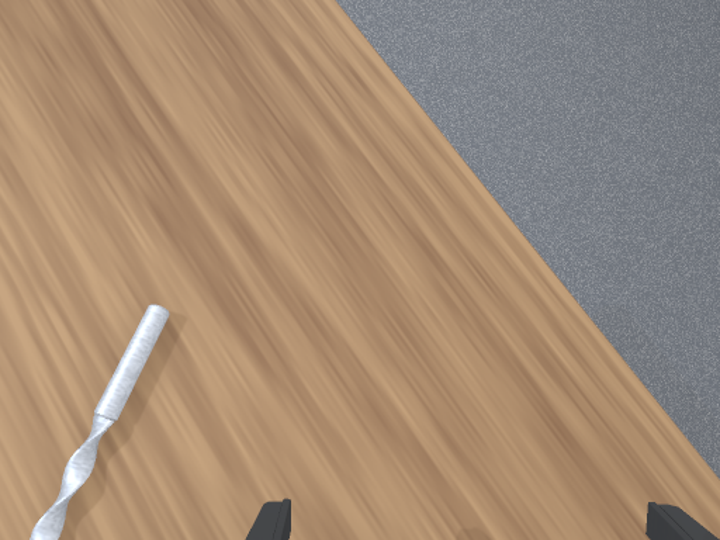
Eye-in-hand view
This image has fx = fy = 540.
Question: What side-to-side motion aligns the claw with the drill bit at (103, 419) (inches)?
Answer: 3 in to the left

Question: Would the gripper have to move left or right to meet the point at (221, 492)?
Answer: Left

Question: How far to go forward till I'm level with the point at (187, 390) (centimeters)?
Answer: 5 cm

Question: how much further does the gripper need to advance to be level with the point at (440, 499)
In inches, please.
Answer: 2 in

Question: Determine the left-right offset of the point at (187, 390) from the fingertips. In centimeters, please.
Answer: 6 cm to the left

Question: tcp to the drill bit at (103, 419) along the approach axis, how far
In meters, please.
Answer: 0.04 m

